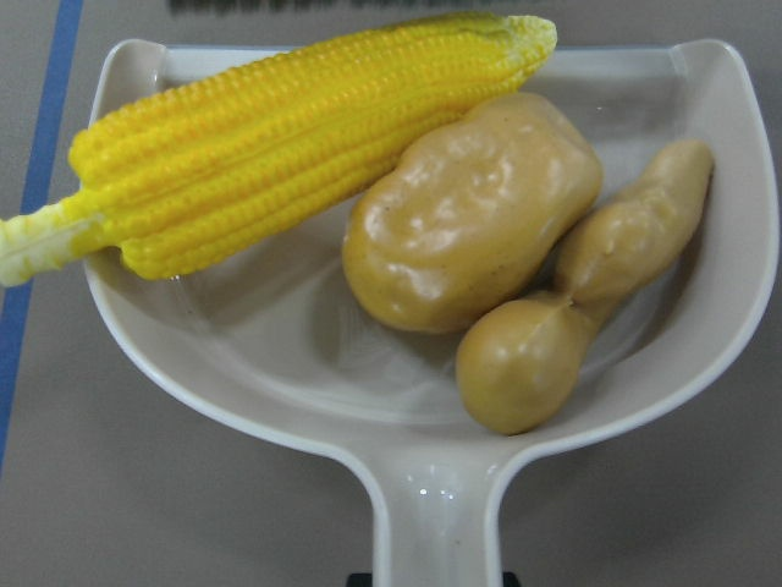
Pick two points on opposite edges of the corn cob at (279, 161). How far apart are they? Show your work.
Physical span ~ 5.1 cm
Opposite edges: (246, 65), (300, 221)
Span in the image = sqrt((300 - 246)**2 + (221 - 65)**2) = 165 px
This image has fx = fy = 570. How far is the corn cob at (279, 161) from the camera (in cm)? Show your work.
Distance from the camera = focal length * physical span / span in the image = 570 * 5.1 / 165 = 17.6 cm
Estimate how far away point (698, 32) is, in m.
0.243
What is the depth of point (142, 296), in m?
0.189
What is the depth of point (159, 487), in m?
0.203
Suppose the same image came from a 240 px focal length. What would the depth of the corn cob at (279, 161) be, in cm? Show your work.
Distance from the camera = focal length * physical span / span in the image = 240 * 5.1 / 165 = 7.4 cm
